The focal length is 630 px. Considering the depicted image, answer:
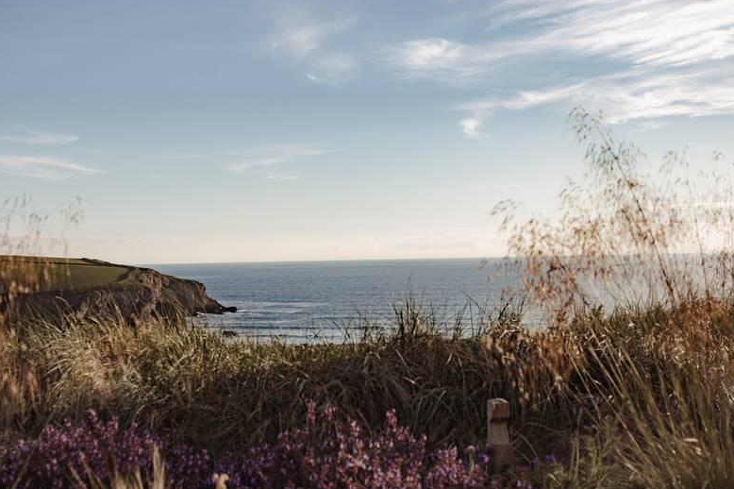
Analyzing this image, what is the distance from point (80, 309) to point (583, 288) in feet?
15.6

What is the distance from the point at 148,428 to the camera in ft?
13.5

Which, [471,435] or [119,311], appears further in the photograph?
[119,311]

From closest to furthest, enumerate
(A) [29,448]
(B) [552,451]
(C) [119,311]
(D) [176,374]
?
(A) [29,448] < (B) [552,451] < (D) [176,374] < (C) [119,311]

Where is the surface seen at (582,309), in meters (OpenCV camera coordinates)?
(1.61, 0.49, 4.68)

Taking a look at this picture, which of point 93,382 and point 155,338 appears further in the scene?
point 155,338

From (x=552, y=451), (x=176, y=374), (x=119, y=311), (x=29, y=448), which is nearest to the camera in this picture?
(x=29, y=448)

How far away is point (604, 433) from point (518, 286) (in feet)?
3.77

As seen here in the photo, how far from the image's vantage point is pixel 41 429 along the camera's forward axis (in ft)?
14.0

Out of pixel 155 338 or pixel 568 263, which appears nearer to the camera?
pixel 568 263

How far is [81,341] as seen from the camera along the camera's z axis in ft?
17.3

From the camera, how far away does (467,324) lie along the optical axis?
5158 millimetres

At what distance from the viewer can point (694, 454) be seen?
9.02ft

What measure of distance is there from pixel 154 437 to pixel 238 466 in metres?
0.90

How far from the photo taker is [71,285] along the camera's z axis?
8.81m

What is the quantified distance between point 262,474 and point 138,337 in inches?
133

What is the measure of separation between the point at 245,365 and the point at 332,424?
1117mm

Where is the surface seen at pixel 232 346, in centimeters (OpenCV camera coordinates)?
(-115, 87, 529)

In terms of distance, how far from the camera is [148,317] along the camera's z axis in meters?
6.03

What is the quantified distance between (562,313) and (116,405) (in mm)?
3157

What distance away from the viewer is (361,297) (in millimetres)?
45194

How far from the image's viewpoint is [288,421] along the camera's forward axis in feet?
13.3

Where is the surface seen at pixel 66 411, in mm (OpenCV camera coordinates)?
(-2083, 1156, 4276)
